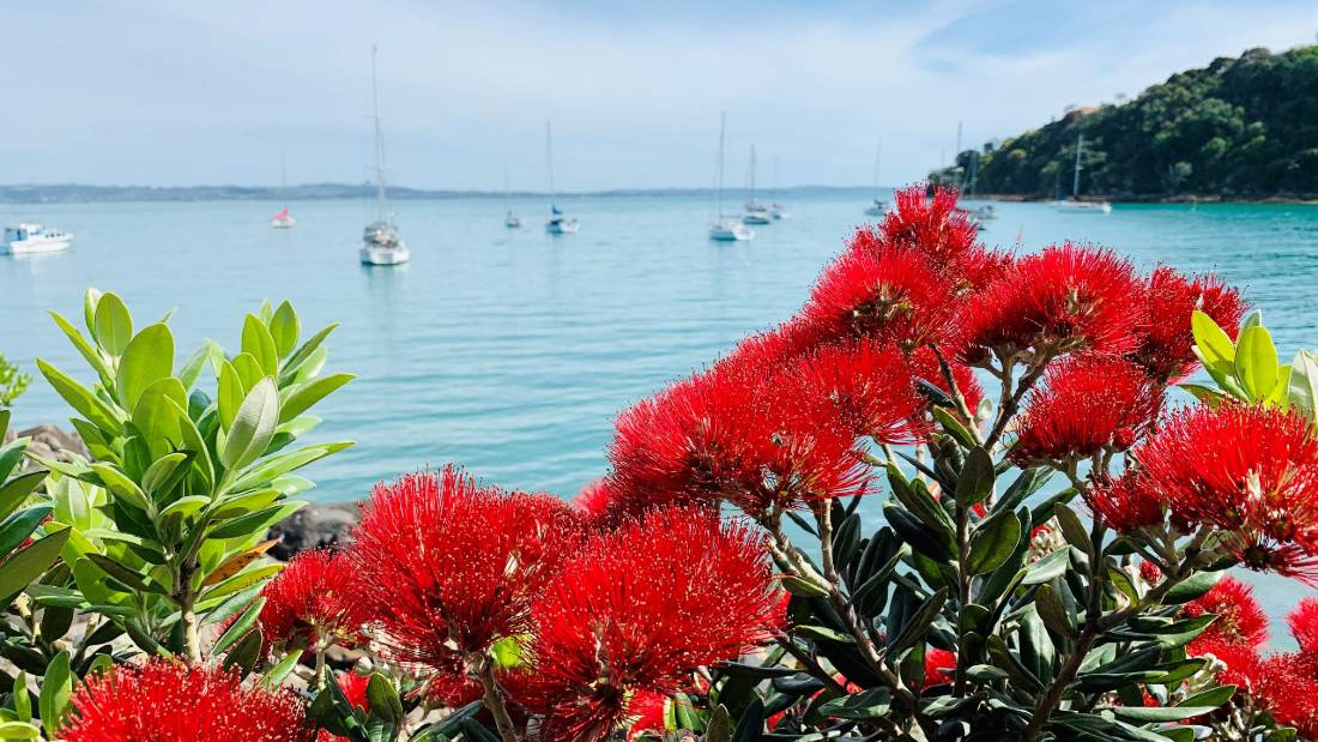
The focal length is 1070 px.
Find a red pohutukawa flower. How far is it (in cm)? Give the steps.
Position in the image: (733, 442)
Edge pixels: (611, 446), (854, 442)
Size in pixels = sqrt((854 - 611)^2 + (446 - 442)^2) = 243 px
True size ≈ 11.7 cm
Distance = focal length * true size / size in pixels = 1070 * 11.7 / 243 = 51.5 cm
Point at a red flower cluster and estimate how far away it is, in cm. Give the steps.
Position in the image: (458, 561)
Edge pixels: (357, 596), (579, 522)
Size in pixels = sqrt((579 - 357)^2 + (596 - 522)^2) = 234 px
True size ≈ 9.5 cm
Distance = focal length * true size / size in pixels = 1070 * 9.5 / 234 = 43.4 cm
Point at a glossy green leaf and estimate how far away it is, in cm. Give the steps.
Position in the image: (252, 426)
Edge pixels: (231, 469), (273, 380)
Size in pixels = sqrt((273 - 231)^2 + (469 - 380)^2) = 98 px
True size ≈ 4.4 cm
Distance = focal length * true size / size in pixels = 1070 * 4.4 / 98 = 48.0 cm
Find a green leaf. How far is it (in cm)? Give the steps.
Position in the image: (1159, 713)
Edge pixels: (1106, 710), (1215, 710)
Size in pixels = 1215 - 1106 = 109 px
True size ≈ 6.2 cm
Distance = focal length * true size / size in pixels = 1070 * 6.2 / 109 = 60.9 cm
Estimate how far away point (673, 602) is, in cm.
42.3
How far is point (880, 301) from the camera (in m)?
0.688
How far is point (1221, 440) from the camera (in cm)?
44.9
